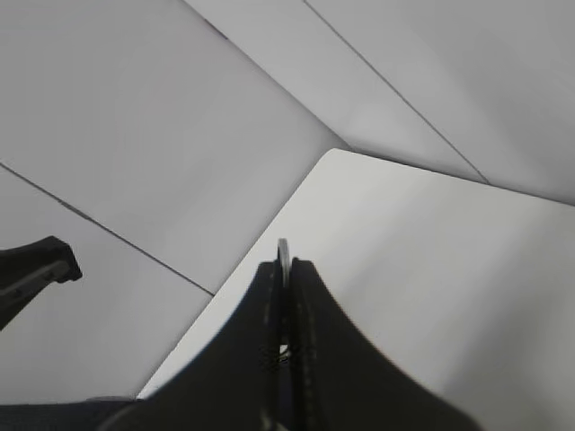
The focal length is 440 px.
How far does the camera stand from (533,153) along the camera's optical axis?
27.6 centimetres

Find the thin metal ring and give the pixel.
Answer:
(284, 255)

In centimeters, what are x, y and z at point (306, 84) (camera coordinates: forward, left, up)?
(57.0, -2.2, 14.8)

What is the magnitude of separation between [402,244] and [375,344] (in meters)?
0.10

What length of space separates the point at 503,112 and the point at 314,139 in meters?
0.51

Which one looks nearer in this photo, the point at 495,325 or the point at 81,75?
the point at 495,325

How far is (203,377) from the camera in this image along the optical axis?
69mm

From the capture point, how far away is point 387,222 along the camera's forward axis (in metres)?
0.46

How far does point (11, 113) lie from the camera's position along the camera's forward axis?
2.119 feet

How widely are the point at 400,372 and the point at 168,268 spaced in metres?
0.72

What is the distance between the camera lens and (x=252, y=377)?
68mm

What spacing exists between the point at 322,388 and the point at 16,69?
72.6cm

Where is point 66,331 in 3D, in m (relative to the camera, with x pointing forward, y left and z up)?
(0.729, 0.367, -0.218)

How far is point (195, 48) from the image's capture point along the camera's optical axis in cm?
68.3

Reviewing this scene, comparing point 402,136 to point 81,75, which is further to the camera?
point 81,75

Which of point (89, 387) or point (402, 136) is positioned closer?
point (402, 136)

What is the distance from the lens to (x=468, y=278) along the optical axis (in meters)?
0.32

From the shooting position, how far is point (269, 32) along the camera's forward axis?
48.1cm
